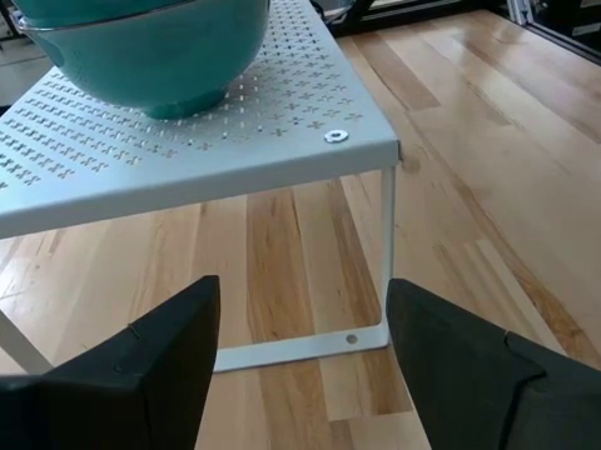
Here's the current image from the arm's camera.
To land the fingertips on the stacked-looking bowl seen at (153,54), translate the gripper 2.2 inches to the left, 2.6 inches up and 2.8 inches forward.
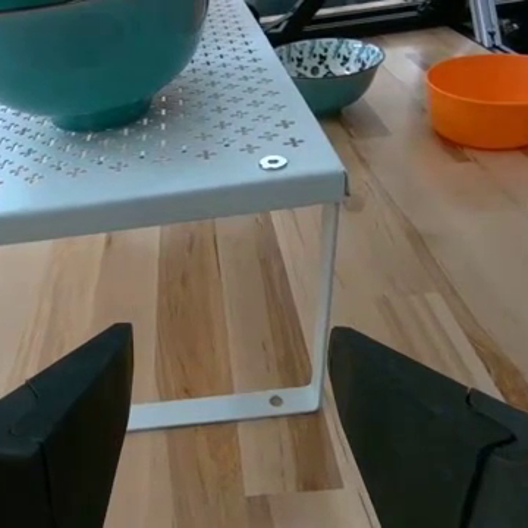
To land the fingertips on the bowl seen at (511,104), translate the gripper 9.2 inches to the right, 2.0 inches up and 11.6 inches forward.
